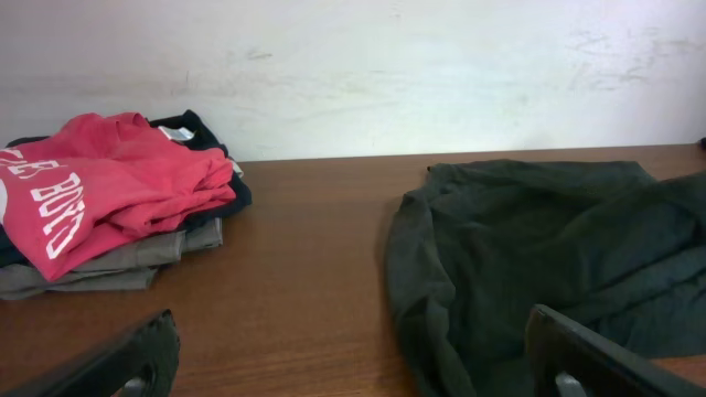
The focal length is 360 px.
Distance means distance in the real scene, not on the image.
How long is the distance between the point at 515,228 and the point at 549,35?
0.36 metres

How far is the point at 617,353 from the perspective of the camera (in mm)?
67

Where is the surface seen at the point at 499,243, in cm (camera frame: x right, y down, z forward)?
(16.8, 5.1, 41.6)

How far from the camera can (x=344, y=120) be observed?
606 millimetres

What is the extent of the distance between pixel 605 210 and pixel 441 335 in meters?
0.30

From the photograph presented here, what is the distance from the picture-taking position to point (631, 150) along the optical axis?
27.01 inches

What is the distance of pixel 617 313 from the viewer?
0.32 meters

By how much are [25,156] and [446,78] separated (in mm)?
570

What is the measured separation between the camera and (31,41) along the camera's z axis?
500 millimetres

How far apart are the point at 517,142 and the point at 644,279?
14.73 inches

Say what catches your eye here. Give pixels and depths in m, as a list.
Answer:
- shirt [553,243]: 0.415 m

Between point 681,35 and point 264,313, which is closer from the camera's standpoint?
point 264,313

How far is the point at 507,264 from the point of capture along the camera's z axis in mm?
386

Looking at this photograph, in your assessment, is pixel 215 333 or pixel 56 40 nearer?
pixel 215 333

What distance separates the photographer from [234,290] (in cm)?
34.5

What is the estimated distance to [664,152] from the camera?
678 millimetres

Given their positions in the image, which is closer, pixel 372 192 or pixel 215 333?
pixel 215 333

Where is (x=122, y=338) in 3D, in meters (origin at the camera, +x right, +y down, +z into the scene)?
(-0.049, 0.029, 0.075)
